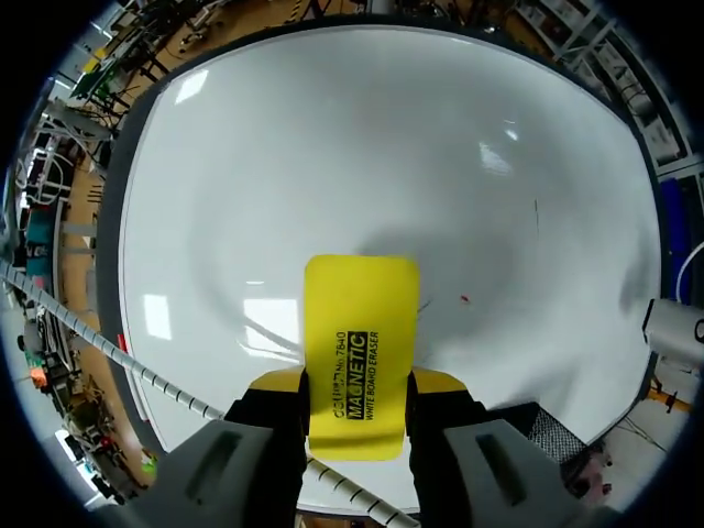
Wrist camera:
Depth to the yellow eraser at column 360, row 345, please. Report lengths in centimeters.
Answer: 8.8 cm
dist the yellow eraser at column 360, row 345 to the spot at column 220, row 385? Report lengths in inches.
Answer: 6.5 in
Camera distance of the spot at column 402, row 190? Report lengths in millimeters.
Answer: 157 mm
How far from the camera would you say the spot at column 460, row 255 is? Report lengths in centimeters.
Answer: 15.4 cm
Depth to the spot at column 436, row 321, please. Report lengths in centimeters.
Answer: 15.5 cm
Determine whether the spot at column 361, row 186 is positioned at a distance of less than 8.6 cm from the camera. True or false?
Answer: false
